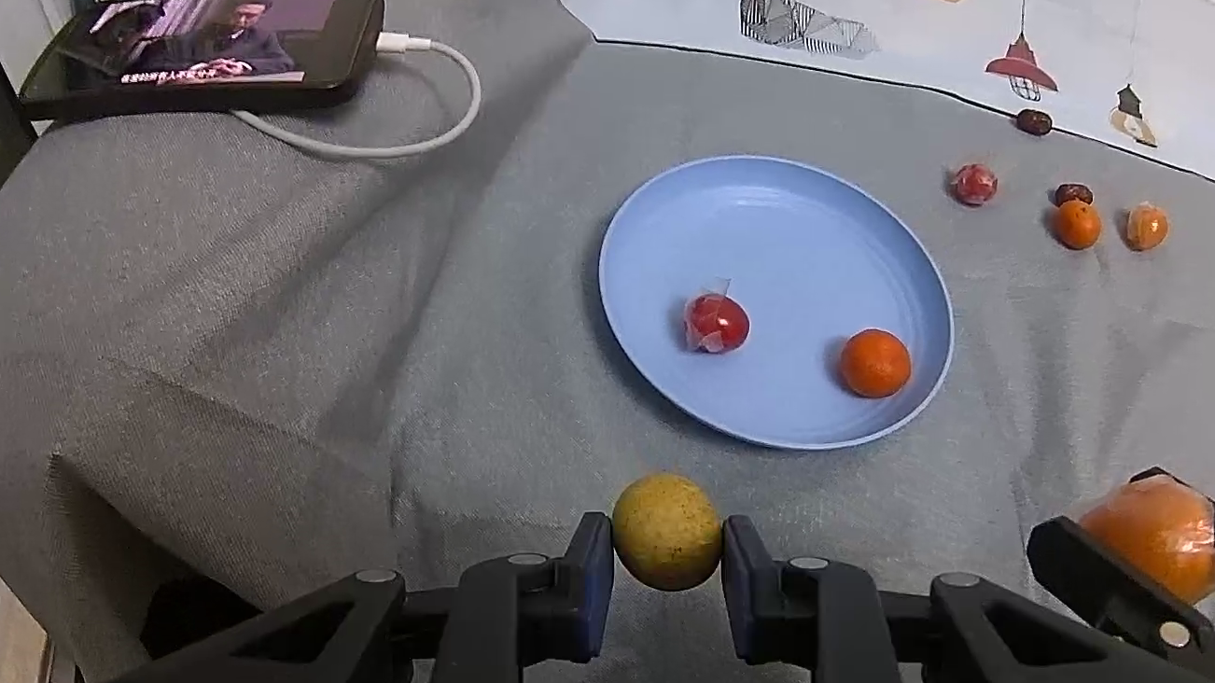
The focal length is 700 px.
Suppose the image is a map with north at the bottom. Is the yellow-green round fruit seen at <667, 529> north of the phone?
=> yes
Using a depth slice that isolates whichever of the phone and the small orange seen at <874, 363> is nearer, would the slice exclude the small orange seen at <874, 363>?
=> yes
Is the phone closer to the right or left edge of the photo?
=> left
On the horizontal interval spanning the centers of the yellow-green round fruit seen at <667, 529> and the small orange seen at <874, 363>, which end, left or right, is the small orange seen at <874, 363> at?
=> right
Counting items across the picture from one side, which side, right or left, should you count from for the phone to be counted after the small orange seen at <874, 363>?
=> right
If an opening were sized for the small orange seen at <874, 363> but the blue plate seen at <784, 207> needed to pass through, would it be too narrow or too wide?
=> too narrow
